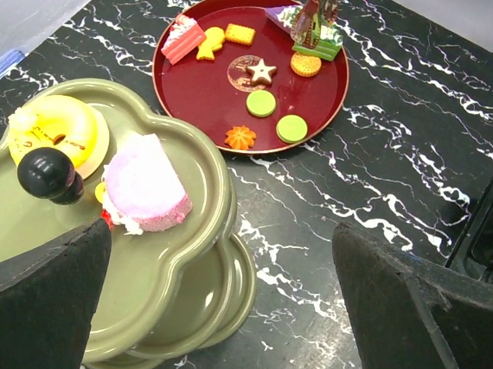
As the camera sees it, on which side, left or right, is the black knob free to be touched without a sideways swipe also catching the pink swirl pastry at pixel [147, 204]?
left
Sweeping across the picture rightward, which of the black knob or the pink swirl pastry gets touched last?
the pink swirl pastry
